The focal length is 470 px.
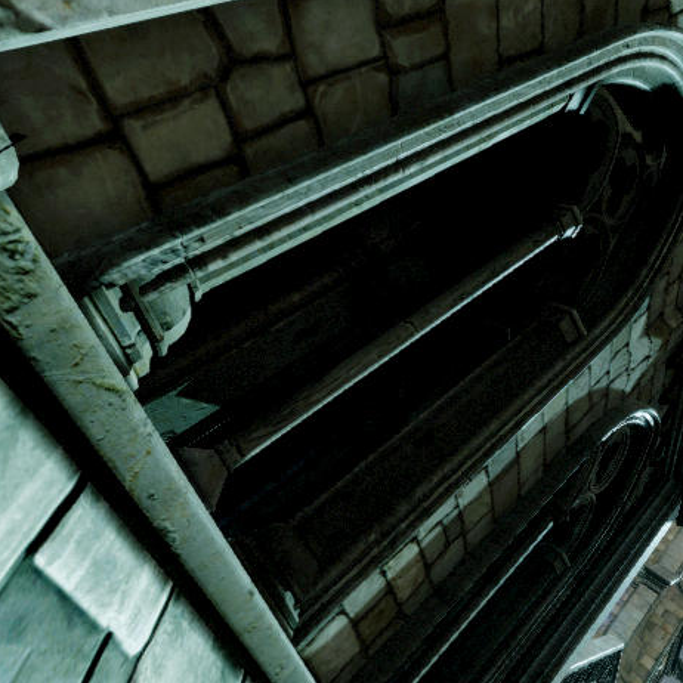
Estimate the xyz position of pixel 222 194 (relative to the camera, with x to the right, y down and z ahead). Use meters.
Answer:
(-0.37, -0.46, 1.46)

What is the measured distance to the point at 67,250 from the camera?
1.33 meters

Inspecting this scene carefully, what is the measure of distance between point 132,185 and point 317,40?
78 centimetres

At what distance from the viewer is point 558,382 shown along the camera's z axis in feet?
11.0

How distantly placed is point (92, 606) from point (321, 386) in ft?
3.80

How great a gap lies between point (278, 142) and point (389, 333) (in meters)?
1.17

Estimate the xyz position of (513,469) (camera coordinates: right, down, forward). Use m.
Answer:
(1.33, 0.97, 3.66)

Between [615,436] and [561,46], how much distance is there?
14.0 feet

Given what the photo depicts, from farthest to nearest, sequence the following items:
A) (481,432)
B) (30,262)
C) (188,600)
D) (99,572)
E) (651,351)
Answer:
(651,351), (481,432), (188,600), (99,572), (30,262)

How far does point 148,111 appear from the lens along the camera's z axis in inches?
52.3

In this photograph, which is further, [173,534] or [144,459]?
[173,534]

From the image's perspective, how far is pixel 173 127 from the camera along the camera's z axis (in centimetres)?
138

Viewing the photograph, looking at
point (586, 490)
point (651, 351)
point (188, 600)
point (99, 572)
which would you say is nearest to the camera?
point (99, 572)

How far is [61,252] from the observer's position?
4.35 ft

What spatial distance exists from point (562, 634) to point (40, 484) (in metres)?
6.05

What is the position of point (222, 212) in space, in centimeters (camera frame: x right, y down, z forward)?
(-35, -39, 140)

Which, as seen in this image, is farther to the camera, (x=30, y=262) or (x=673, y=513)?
(x=673, y=513)

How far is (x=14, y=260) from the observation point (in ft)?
3.54

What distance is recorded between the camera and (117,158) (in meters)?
1.32

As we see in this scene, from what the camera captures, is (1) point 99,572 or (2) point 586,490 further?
(2) point 586,490

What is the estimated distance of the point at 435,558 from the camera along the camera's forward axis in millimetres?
3356

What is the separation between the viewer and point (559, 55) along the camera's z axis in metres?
2.11

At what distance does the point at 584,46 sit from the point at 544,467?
3148 millimetres
